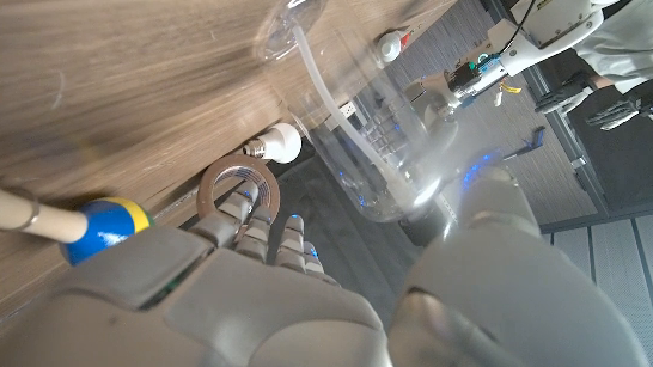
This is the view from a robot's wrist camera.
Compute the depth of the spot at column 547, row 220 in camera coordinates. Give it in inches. 81.7 inches.
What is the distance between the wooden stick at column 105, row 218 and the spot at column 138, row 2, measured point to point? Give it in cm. 12.9 centimetres.
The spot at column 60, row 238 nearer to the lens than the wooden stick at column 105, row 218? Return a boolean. True
